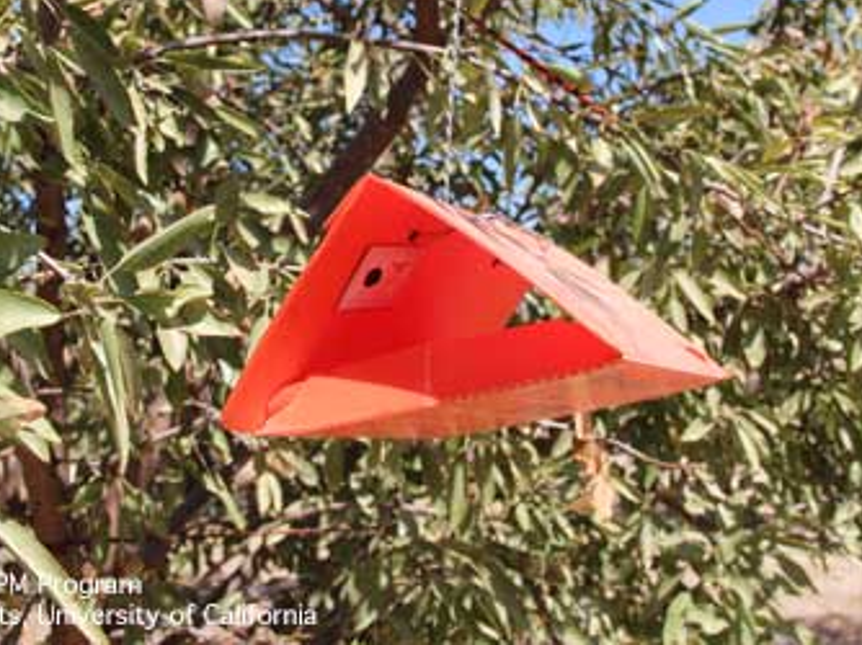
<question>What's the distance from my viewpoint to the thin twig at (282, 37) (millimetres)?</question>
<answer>Roughly 1413mm from the viewpoint.</answer>
